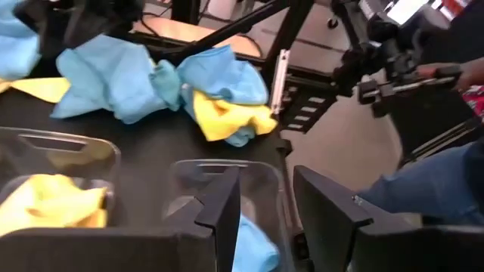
To be level with the blue towel at pixel (225,78), the gripper must still advance 41.2 cm.
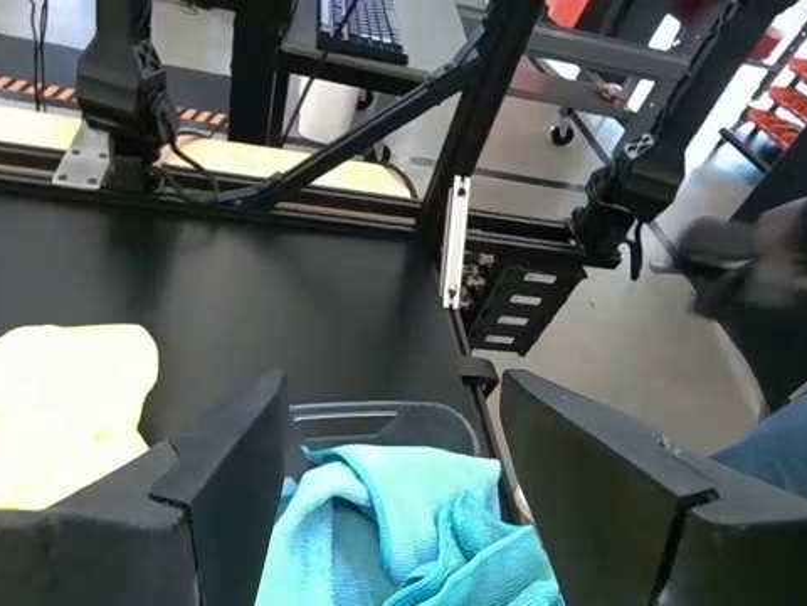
To be level with the blue towel at pixel (392,537), the gripper must still advance 13.3 cm.
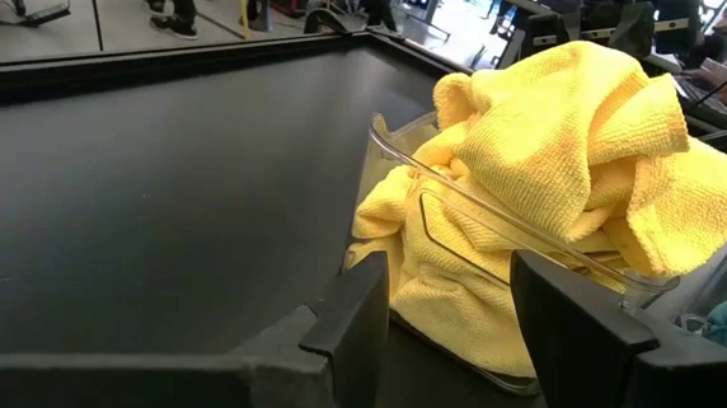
To be level with the yellow cloth at pixel (563,142), the gripper must still advance 8.3 cm.
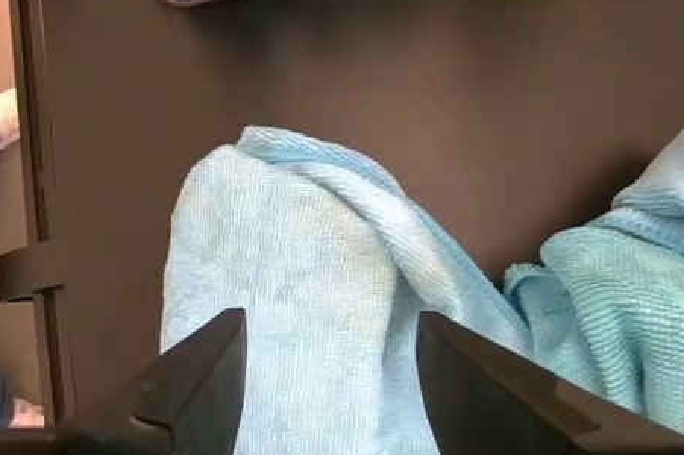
To be level with the blue towel at pixel (683,255), the gripper must still advance 5.3 cm.
